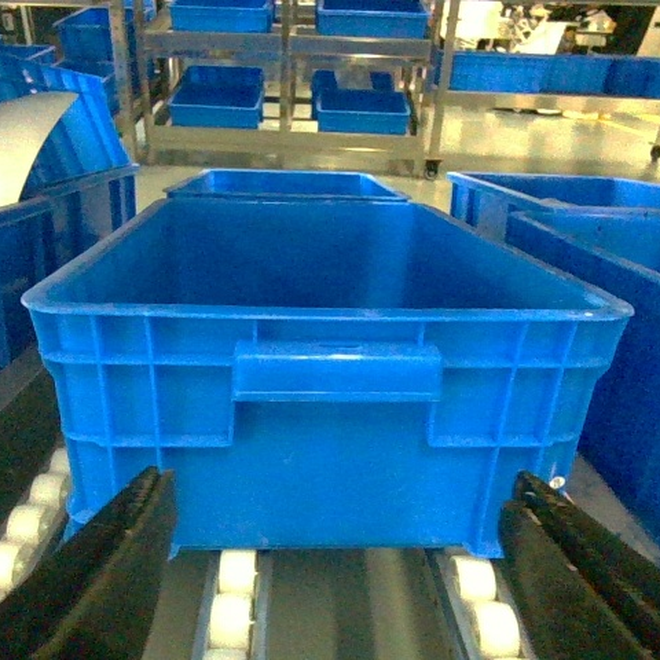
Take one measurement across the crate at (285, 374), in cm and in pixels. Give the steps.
Real span ≈ 29.1 cm
Edges: (48, 369), (594, 382)
Apparent span = √((594 − 48)² + (382 − 369)²) = 546 px
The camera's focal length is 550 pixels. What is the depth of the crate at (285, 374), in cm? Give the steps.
Depth = focal length × real span / apparent span = 550 × 29.1 / 546 = 29.3 cm
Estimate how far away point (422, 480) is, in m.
0.32
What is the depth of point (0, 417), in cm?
46.2
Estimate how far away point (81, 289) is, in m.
0.34
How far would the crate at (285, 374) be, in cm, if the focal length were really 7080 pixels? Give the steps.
Depth = focal length × real span / apparent span = 7080 × 29.1 / 546 = 377.3 cm
